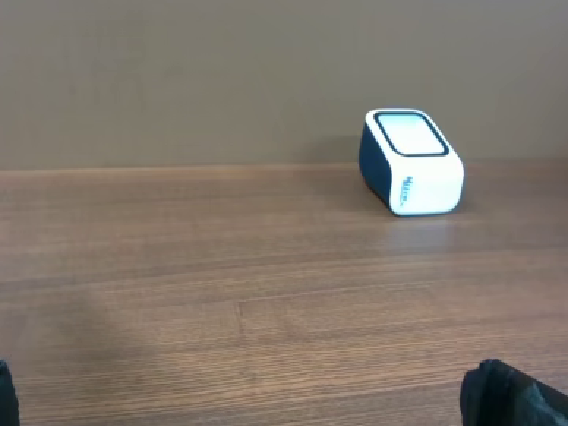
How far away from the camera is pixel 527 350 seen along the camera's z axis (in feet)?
1.21

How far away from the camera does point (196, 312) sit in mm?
370

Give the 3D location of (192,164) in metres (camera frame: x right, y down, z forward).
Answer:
(-0.121, -0.063, 0.616)

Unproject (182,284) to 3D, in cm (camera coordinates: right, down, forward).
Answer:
(-8.7, 6.1, 39.7)

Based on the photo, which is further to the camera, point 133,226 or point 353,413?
point 133,226

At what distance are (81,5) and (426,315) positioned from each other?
0.47 m

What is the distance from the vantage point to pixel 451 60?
0.64 m

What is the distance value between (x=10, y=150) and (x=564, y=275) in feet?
2.02

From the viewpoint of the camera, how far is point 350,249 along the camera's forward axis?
47.1 cm

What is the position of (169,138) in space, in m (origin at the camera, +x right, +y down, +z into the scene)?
(-0.146, -0.095, 0.594)

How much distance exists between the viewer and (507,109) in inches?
27.45

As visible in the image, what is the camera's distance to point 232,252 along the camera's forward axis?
0.45m

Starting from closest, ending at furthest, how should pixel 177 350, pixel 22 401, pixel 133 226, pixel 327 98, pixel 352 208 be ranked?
pixel 22 401 < pixel 177 350 < pixel 133 226 < pixel 352 208 < pixel 327 98

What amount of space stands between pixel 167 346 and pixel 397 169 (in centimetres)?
30.8

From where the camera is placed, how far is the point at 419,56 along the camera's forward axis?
62.6 centimetres

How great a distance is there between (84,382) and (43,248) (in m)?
0.17

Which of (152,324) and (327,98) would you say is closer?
(152,324)

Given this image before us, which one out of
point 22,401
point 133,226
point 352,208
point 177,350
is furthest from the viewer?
point 352,208

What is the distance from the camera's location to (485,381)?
0.10 metres

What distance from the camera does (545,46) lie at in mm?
662

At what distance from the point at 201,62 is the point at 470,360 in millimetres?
423

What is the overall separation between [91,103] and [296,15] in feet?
0.86
